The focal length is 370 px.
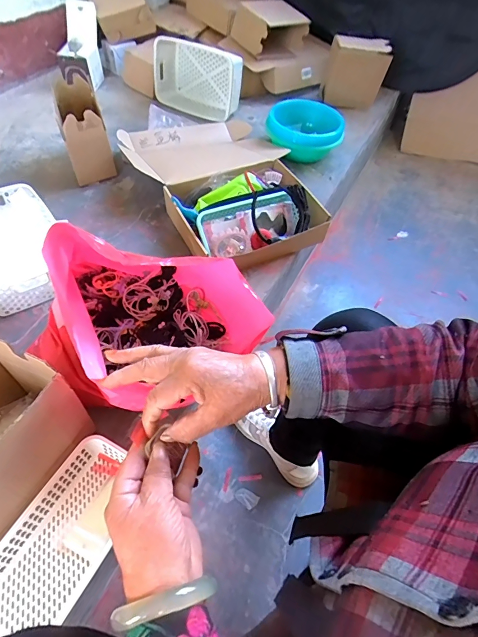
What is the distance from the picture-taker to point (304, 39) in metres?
1.564

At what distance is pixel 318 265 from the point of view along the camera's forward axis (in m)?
1.172

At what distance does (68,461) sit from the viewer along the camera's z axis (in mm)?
571

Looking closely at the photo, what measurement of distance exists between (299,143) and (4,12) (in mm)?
1123

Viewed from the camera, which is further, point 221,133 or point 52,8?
point 52,8

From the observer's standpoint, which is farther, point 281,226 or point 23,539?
point 281,226

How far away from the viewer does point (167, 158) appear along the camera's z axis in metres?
1.181

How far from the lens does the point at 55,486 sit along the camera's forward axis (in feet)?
1.829

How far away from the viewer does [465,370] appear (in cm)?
33.5

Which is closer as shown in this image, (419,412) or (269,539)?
(419,412)

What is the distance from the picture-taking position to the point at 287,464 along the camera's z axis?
2.501 ft

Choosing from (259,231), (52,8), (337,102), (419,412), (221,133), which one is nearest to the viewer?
(419,412)

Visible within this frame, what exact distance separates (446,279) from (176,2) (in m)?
1.669

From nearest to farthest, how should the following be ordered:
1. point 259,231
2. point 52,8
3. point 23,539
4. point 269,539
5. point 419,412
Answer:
point 419,412 < point 23,539 < point 269,539 < point 259,231 < point 52,8

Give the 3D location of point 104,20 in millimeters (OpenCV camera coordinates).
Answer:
(-502, -1109, 1378)

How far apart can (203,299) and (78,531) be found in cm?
41.0

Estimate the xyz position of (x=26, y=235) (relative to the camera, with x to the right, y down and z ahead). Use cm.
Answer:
(-44.2, -17.4, 77.2)

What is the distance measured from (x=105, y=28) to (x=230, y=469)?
161.8 centimetres

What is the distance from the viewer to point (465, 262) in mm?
1224

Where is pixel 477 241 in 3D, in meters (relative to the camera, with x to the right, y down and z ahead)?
(0.827, -0.266, 1.287)

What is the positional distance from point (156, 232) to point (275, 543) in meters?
0.750

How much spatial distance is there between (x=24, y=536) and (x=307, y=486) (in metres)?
0.506

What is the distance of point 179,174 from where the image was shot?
1180 mm
